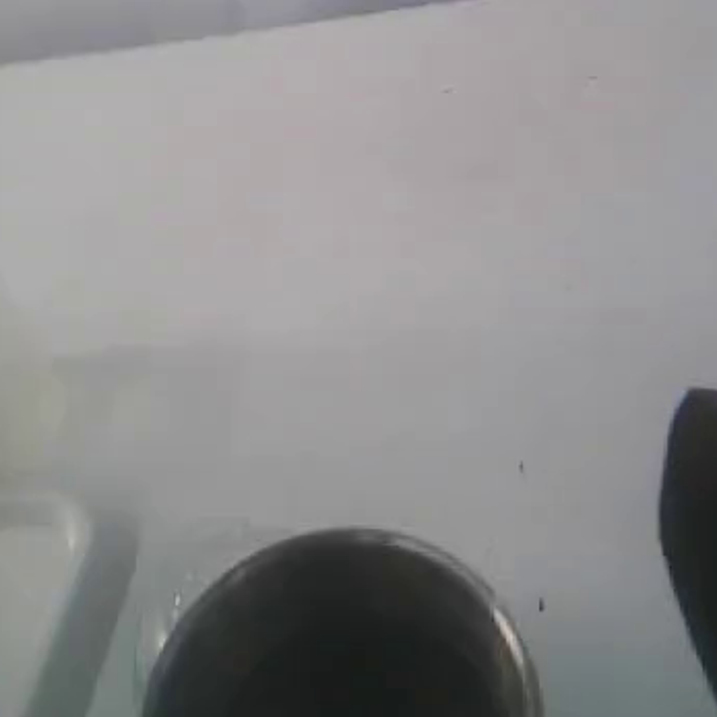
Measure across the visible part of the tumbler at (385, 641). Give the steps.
Real span ≈ 8.4 cm
Edge pixels: (164, 641), (521, 641)
Span in the image = 521 - 164 = 357 px
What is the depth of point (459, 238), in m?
0.528
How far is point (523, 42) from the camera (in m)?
0.658
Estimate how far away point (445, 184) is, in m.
0.564
